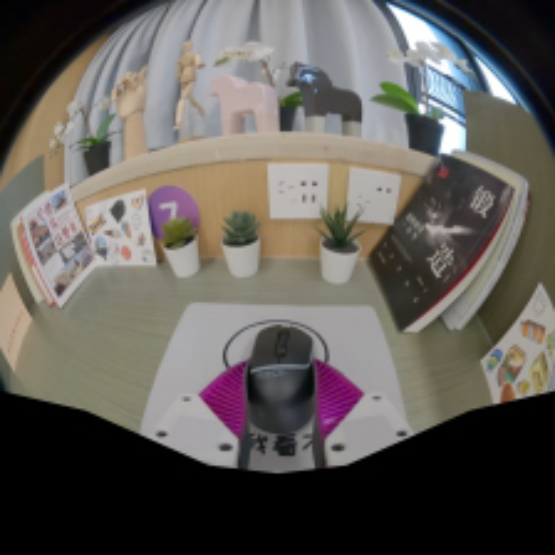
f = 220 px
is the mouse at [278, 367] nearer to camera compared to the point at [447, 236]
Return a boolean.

true

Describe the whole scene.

A gripper with purple ribbed parts is at a dark computer mouse over a light mat on a pale green desk. Three small plants in white pots stand at the back, with books and cards on both sides. Above them, a shelf holds orchids, a wooden figure, a wooden hand and two animal figures in front of a grey curtain.

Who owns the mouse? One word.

Unknown

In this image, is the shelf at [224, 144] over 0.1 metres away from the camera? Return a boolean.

true

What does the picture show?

It shows a wide-angle view of a desk with a dark computer mouse at the gripper, small potted plants, books and a shelf of ornaments.

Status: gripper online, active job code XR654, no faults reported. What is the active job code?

The active job code is XR654.

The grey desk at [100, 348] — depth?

0.211 metres

